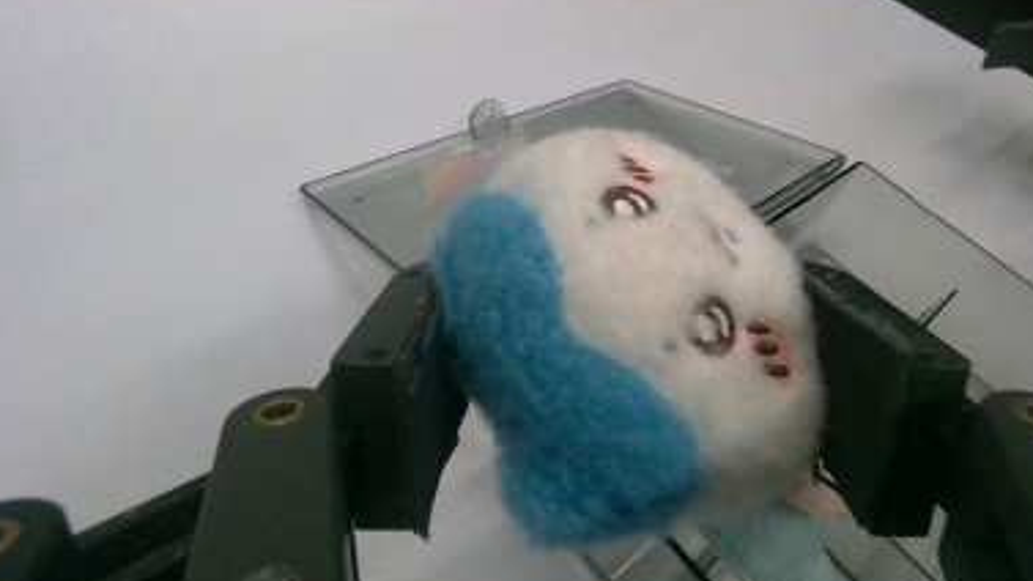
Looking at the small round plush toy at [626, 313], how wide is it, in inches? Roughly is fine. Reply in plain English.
The breadth of the small round plush toy at [626, 313] is about 2 in.
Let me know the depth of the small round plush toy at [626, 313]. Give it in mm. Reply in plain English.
In camera coordinates, the small round plush toy at [626, 313] has a depth of 69 mm.
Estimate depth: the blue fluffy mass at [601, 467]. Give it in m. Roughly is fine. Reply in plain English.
From the viewpoint of this photo, the blue fluffy mass at [601, 467] is 0.07 m away.
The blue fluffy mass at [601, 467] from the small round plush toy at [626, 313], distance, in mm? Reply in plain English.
The straight-line distance between the blue fluffy mass at [601, 467] and the small round plush toy at [626, 313] is 19 mm.
